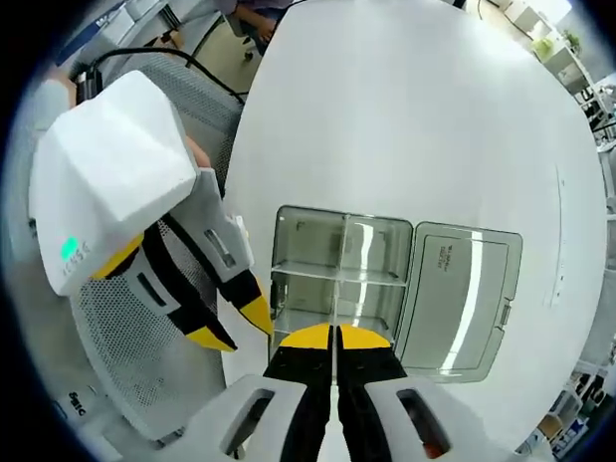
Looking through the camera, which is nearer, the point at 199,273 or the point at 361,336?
the point at 361,336

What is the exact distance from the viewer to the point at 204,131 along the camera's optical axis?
0.209m

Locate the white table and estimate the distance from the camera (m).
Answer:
(410, 109), 0.207 m

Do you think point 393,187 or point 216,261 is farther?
point 393,187

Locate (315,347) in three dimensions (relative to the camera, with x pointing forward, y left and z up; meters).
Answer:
(0.080, -0.003, -0.050)

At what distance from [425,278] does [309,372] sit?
0.495ft

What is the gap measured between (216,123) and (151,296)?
0.209 meters

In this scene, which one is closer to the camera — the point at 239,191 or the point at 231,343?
the point at 231,343

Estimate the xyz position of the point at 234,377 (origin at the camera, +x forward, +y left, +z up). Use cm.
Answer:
(22.6, 10.7, -20.2)

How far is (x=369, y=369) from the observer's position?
0.062m

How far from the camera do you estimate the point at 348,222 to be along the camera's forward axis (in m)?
0.211

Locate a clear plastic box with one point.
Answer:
[291, 250]

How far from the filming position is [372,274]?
19.7 cm

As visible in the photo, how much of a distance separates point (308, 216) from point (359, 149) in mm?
92

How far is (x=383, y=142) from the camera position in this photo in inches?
8.30

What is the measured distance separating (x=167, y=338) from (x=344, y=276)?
230mm

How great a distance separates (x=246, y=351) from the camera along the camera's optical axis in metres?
0.224

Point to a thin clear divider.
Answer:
(335,300)

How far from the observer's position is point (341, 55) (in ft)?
0.711

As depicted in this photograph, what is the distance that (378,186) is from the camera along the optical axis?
0.692ft
